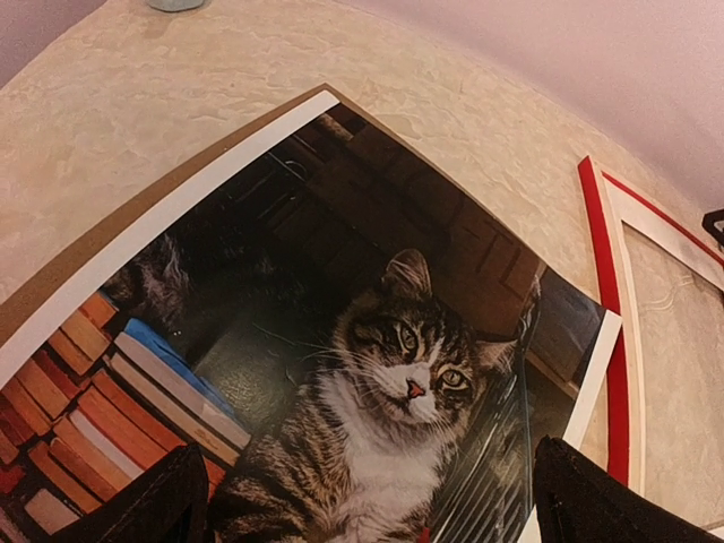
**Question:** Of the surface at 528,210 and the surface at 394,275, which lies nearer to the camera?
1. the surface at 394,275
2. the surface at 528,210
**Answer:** 1

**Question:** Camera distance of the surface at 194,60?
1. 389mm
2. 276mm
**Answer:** 2

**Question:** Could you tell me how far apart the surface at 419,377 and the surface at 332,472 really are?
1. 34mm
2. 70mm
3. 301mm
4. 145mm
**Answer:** 2

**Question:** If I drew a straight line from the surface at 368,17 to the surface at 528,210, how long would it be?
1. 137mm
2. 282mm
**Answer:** 2

